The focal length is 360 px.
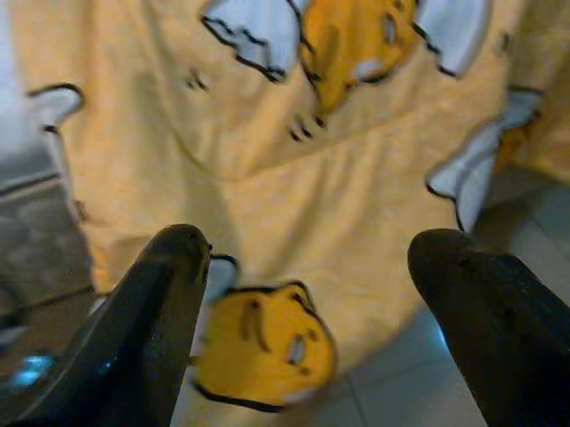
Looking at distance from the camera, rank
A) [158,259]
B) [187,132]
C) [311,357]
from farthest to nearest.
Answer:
[187,132] → [311,357] → [158,259]

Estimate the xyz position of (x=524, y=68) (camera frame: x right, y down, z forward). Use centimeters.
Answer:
(30.7, -18.3, 44.9)

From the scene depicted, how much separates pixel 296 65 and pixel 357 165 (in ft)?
0.437

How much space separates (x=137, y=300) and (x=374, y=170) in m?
0.389

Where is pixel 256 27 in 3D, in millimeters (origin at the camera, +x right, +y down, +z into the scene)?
(-27, -199, 381)

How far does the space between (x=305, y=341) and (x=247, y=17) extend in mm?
344

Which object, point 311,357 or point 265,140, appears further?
point 265,140

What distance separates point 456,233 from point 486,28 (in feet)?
1.248

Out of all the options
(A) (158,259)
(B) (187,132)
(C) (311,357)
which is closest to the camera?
(A) (158,259)

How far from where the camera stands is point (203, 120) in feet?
1.301

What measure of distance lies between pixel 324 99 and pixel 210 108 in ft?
0.418

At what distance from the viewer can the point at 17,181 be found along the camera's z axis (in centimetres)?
42.0

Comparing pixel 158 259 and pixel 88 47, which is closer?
pixel 158 259

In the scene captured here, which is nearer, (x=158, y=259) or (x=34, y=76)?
(x=158, y=259)

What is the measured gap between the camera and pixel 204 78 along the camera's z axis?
38.2cm

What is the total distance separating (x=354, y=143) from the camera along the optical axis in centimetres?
42.6

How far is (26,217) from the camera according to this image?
1.482ft

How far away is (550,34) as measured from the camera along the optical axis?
0.426 meters

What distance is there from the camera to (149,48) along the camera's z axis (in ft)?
1.206

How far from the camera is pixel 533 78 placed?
46.2 centimetres

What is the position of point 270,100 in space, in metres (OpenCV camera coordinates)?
(-0.013, -0.123, 0.393)

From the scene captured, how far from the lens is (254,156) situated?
1.353 feet

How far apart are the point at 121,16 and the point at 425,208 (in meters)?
0.388
